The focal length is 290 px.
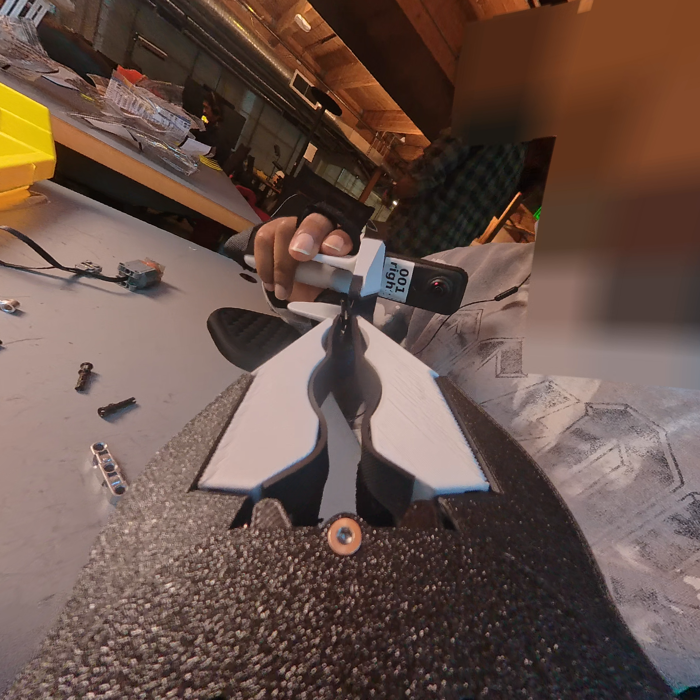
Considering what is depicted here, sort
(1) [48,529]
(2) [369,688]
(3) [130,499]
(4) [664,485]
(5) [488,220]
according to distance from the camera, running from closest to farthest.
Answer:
1. (2) [369,688]
2. (3) [130,499]
3. (1) [48,529]
4. (4) [664,485]
5. (5) [488,220]

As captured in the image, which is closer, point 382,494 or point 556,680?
point 556,680

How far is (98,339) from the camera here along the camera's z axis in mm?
252

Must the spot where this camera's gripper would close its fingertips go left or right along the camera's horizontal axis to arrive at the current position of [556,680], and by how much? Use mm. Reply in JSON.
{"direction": "right", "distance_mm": 27}

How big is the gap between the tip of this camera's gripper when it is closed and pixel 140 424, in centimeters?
17.4

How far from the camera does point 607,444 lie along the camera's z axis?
20.1cm

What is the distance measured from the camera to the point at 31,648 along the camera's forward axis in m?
0.112

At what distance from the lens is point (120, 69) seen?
55.34 inches

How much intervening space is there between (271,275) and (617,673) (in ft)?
0.815

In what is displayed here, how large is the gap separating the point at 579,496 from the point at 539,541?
197mm

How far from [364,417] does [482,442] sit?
29.7 centimetres

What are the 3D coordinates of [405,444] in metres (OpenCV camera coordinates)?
(0.014, 0.024, 0.074)

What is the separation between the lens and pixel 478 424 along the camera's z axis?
79 mm

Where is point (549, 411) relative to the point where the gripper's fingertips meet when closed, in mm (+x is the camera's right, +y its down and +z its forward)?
(158, 64, 81)

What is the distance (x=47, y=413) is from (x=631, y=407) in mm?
380

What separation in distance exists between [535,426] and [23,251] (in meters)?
0.504

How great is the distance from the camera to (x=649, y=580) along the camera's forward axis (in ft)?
0.539

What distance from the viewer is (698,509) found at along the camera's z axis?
0.165 meters

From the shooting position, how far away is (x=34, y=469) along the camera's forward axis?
6.16 inches

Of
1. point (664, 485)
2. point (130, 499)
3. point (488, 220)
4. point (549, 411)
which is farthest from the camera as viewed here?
point (488, 220)

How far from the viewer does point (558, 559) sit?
2.08 inches

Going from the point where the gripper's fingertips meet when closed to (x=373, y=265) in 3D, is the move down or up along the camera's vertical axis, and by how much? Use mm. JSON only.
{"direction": "up", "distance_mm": 33}

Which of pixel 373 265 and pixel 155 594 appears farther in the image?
pixel 373 265

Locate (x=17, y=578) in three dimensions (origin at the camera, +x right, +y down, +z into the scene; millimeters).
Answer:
(-140, 96, 124)

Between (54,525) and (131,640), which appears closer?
(131,640)

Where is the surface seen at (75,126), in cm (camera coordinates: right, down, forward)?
(-40.4, -32.9, 43.1)

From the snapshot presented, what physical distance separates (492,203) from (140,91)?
1.462 metres
